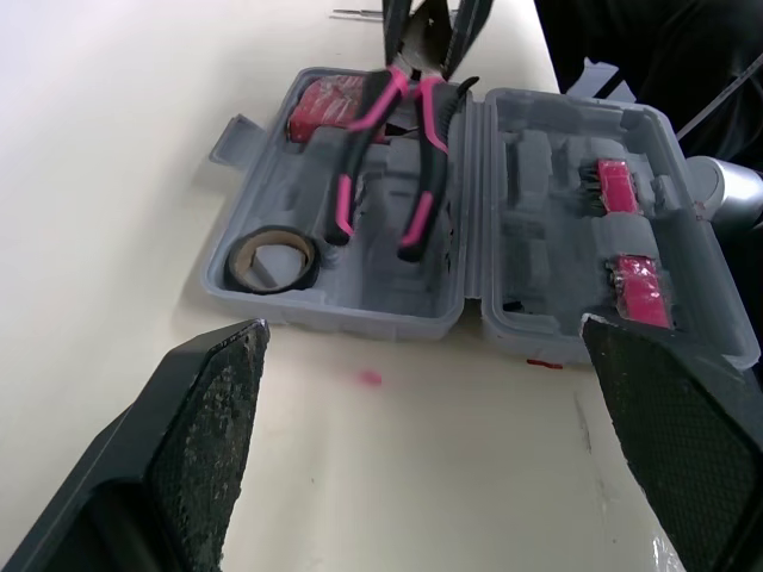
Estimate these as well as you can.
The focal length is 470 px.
The width across the black tape roll works out to 4.2 cm.
The camera is separated from the black tape roll by 21.8 cm.
The distance between the camera and the tool case near x=518, y=244 comes out to 23.1 cm.
